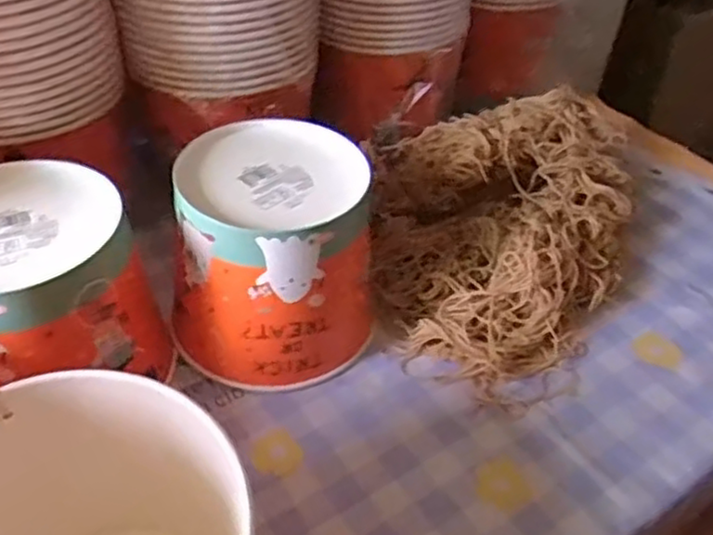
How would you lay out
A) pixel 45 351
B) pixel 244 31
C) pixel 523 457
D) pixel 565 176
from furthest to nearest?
1. pixel 565 176
2. pixel 244 31
3. pixel 523 457
4. pixel 45 351

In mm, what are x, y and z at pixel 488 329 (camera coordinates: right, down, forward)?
(98, 46, 518)

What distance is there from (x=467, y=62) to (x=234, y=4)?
38.4 centimetres

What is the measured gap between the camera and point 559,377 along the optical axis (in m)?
0.523

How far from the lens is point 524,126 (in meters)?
0.653

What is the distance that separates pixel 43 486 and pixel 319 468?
0.564 feet

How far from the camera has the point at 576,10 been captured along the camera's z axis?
2.397ft

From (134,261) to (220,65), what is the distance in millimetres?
171

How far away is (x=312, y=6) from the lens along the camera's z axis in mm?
560

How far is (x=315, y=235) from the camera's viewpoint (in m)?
0.436

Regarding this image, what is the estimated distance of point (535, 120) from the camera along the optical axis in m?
0.664

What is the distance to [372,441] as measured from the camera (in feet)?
1.542

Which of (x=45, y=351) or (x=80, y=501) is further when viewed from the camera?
(x=45, y=351)

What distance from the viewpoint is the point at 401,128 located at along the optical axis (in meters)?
0.669

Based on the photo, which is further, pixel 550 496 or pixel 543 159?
pixel 543 159

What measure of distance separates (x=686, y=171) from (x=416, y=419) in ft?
1.495

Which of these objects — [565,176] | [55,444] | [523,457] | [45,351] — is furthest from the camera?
[565,176]

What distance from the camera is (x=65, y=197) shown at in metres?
0.457

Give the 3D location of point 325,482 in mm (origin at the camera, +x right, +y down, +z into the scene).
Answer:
(-20, 138, 448)

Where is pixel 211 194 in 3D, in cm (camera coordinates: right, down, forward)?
(-9.6, -4.8, 46.2)

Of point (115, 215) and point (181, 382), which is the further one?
point (181, 382)

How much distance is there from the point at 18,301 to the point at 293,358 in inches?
7.18

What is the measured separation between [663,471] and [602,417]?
0.051 m
